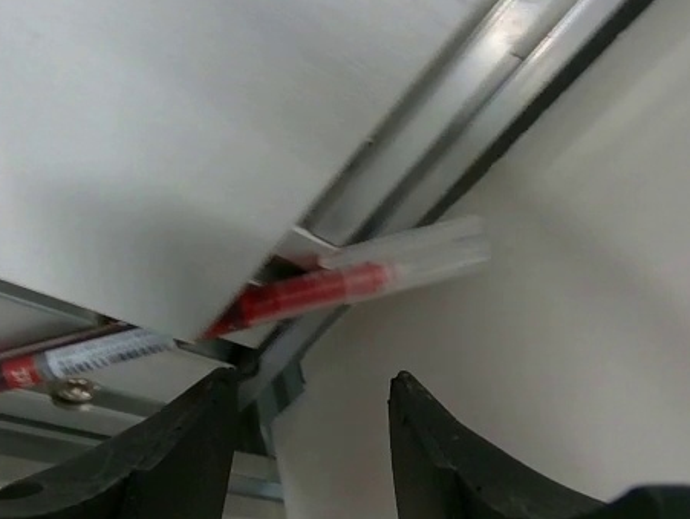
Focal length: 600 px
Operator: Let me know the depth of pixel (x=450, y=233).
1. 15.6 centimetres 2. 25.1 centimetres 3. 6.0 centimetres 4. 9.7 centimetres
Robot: 1
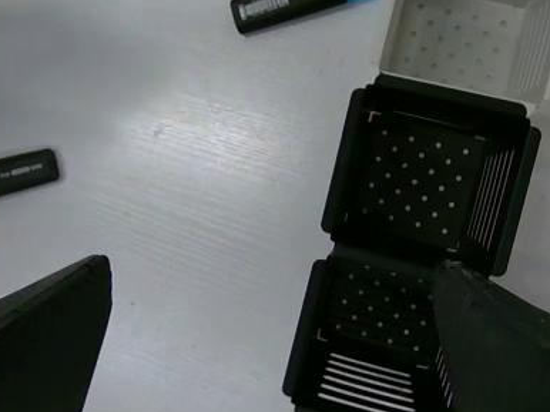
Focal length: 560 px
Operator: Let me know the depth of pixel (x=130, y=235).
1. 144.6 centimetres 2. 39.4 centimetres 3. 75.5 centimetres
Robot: 2
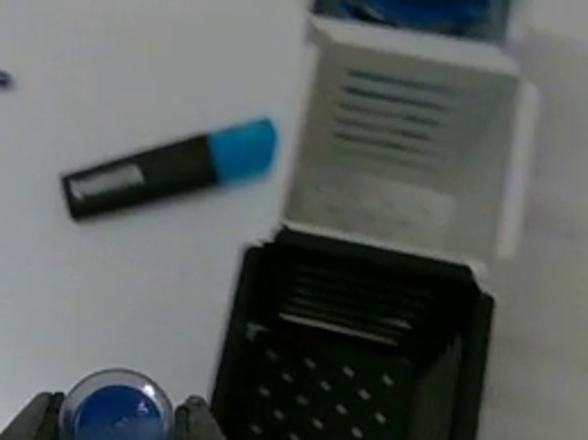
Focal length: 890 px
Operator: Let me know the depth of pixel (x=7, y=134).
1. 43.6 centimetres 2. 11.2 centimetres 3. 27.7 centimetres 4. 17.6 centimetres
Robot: 1
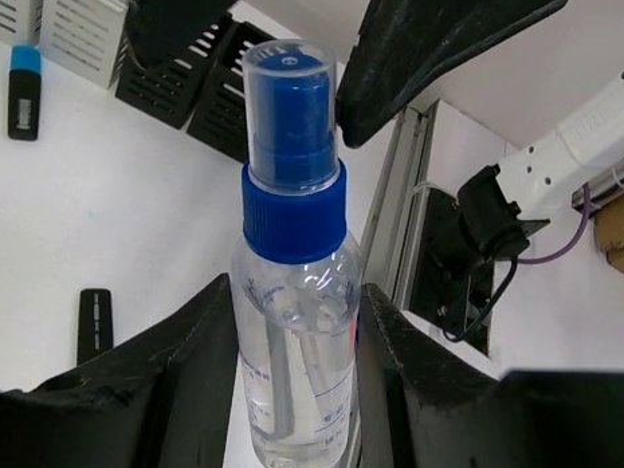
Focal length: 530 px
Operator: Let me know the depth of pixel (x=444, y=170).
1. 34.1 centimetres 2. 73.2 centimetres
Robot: 2
